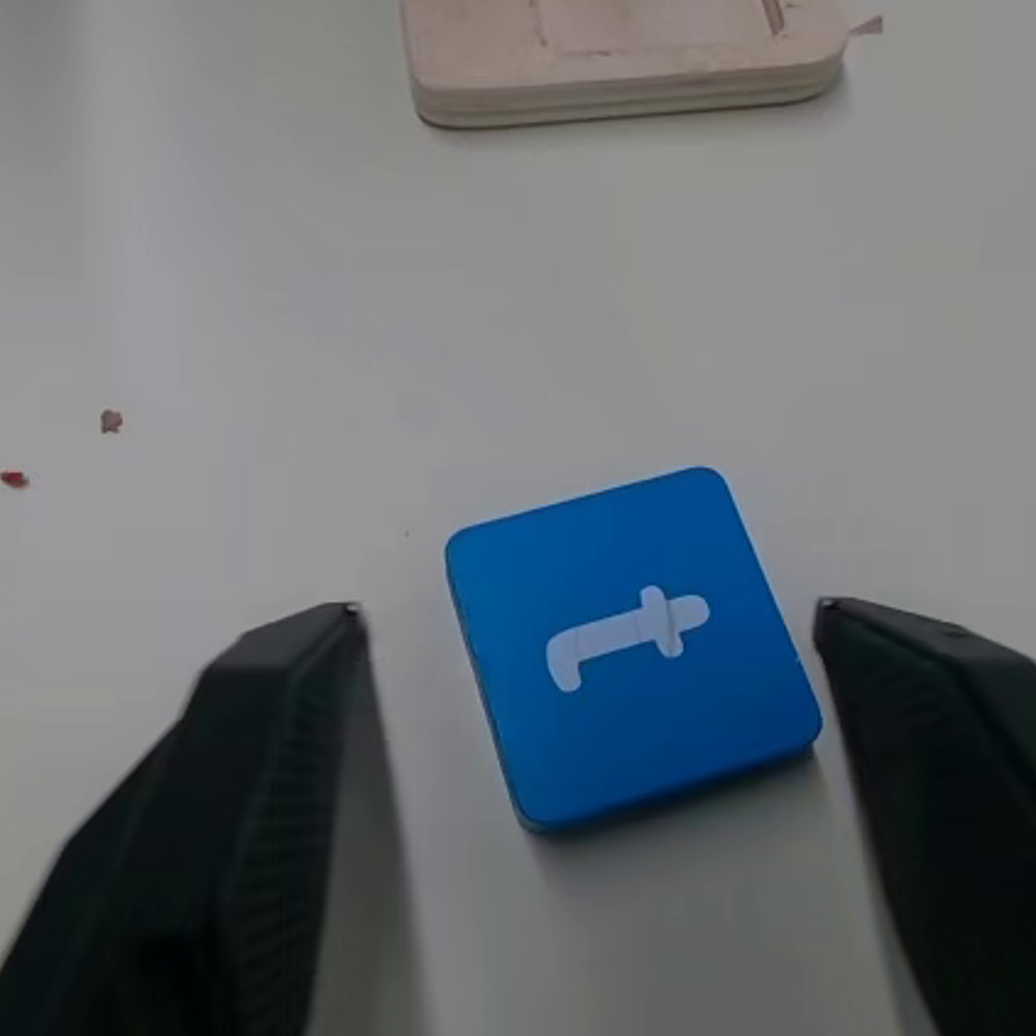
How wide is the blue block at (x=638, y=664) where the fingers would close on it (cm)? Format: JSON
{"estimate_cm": 3.1}
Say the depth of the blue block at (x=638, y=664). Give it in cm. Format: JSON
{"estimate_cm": 9.7}
